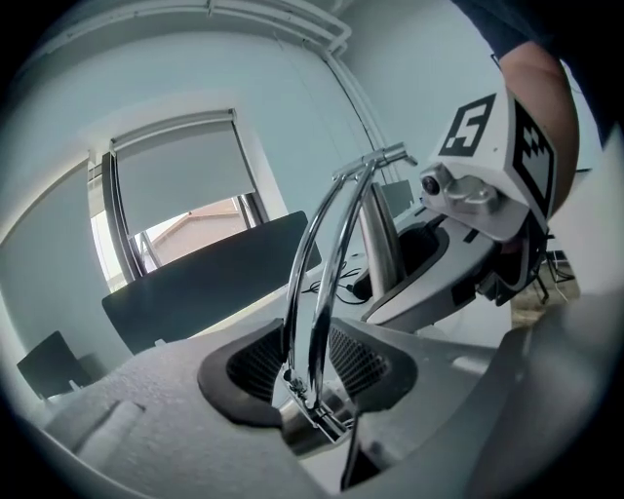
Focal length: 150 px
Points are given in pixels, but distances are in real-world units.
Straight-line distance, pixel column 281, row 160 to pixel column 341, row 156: 47.4 centimeters.
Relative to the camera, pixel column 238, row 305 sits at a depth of 44.6 centimeters.
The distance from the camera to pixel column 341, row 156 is 89.3 centimeters.
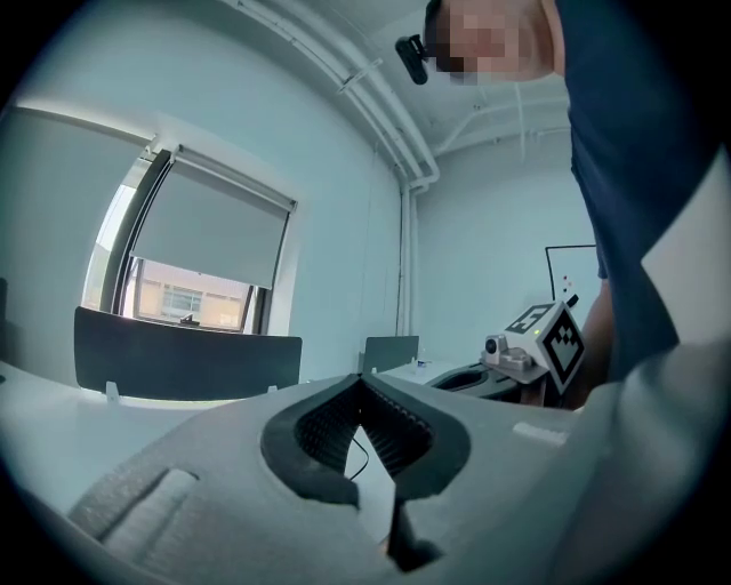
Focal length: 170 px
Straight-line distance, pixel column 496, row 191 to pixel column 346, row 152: 165.3 centimeters.
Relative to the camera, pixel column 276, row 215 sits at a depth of 91.9 centimeters.
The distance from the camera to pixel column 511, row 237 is 137.5 centimeters.
